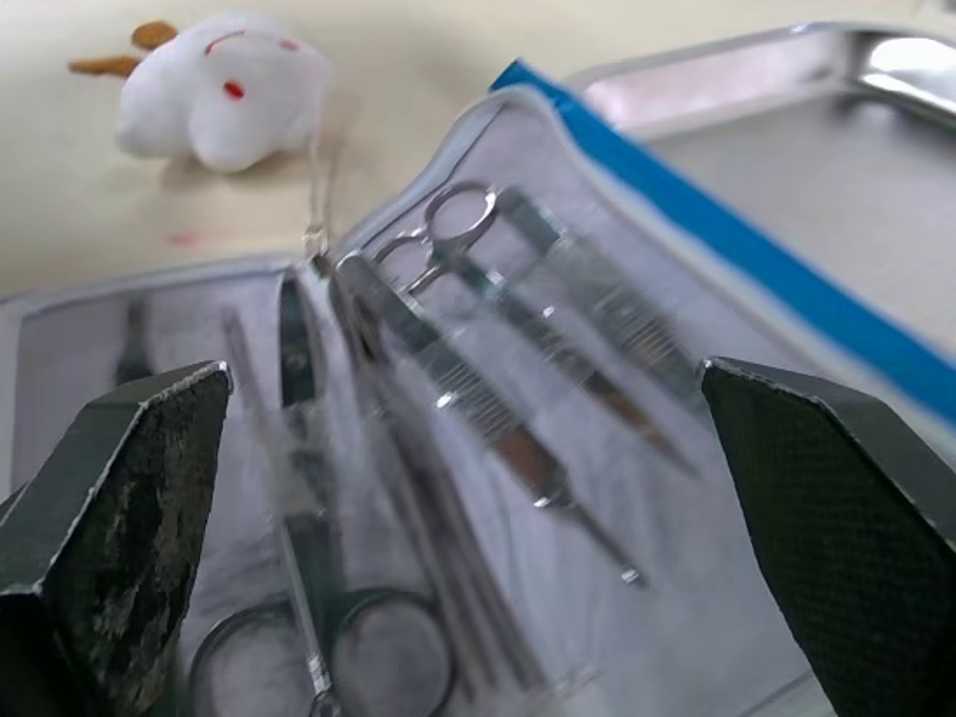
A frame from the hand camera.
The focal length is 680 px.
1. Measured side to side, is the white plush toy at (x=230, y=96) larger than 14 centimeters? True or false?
false
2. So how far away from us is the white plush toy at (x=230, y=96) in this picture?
Roughly 0.253 meters from the viewpoint.
